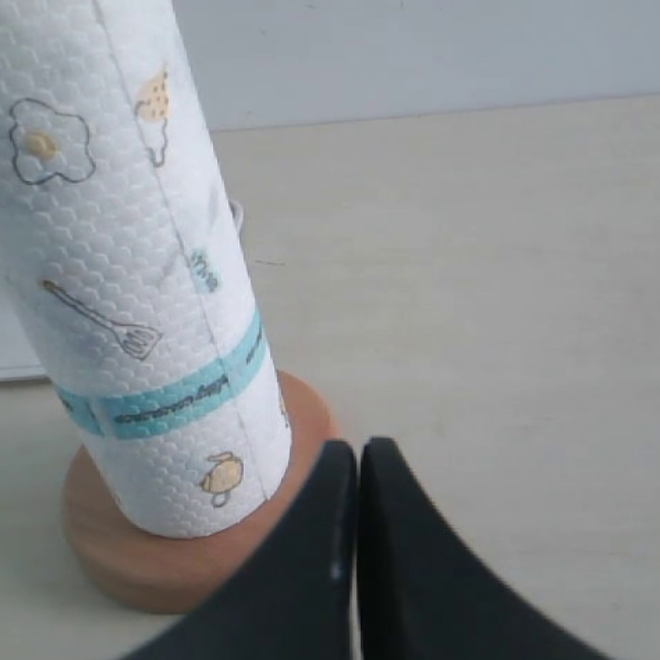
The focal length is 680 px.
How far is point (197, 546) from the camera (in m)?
0.271
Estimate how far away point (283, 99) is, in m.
0.663
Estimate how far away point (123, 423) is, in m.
0.223
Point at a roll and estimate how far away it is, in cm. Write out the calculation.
Location: (130, 266)
Opposite edges: (3, 286), (232, 216)
Apparent size = √((232 - 3)² + (286 - 216)²) = 239 px
Actual size ≈ 6.7 cm
Depth = focal length × actual size / apparent size = 680 × 6.7 / 239 = 19.1 cm
